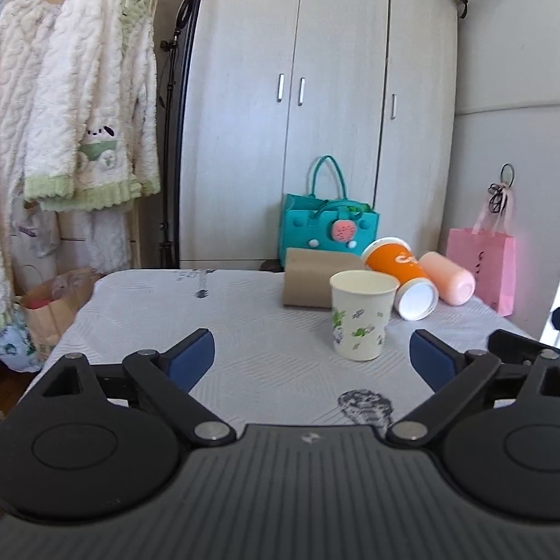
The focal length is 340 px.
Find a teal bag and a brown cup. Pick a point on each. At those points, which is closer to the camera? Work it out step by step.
Teal bag: at (329, 227), depth ≈ 97.5 cm
Brown cup: at (318, 278), depth ≈ 41.6 cm
Depths: 41.6 < 97.5
Answer: brown cup
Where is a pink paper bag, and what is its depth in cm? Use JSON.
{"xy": [485, 265], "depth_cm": 99.2}
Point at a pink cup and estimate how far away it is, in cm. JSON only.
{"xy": [449, 276], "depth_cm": 48.4}
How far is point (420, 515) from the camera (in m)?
0.037
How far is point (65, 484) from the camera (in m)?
0.035
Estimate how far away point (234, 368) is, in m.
0.301
